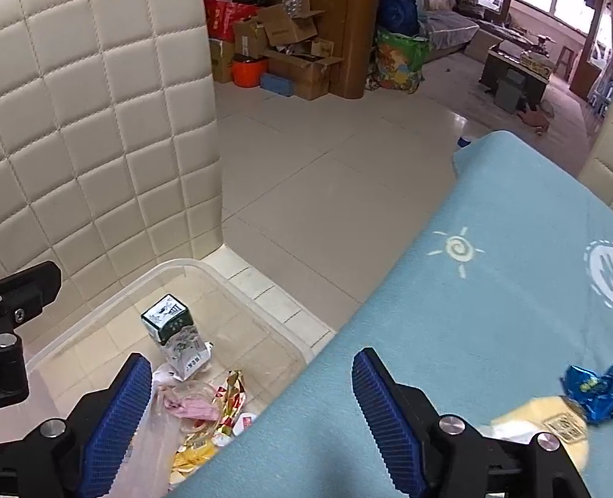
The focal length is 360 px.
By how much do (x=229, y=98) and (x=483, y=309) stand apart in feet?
6.723

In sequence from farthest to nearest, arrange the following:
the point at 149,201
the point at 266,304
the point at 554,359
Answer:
the point at 266,304, the point at 149,201, the point at 554,359

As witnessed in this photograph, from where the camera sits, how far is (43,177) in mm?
298

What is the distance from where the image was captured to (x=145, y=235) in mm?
460

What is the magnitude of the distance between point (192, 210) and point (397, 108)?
1.963 m

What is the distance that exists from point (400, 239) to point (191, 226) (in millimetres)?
984

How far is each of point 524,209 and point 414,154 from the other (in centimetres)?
158.0

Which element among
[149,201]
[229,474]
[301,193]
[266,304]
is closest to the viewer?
[229,474]

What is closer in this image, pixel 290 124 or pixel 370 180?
pixel 370 180

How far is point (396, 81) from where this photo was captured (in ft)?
7.360

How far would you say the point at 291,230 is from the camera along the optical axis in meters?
1.309

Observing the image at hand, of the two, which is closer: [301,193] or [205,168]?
[205,168]

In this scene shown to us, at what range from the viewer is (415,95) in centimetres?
231.3

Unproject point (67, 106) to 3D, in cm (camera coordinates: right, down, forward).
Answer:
(-23.3, -14.9, 28.2)

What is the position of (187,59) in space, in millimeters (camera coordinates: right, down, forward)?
(-126, -215, 349)

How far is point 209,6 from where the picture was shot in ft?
5.991

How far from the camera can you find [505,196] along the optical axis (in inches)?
11.98

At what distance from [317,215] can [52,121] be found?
1.140 m

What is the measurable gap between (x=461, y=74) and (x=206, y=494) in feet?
11.893

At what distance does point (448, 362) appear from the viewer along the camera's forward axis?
188mm

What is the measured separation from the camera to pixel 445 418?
7.9 centimetres

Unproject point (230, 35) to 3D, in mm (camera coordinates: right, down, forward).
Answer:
(-412, -1307, 1886)
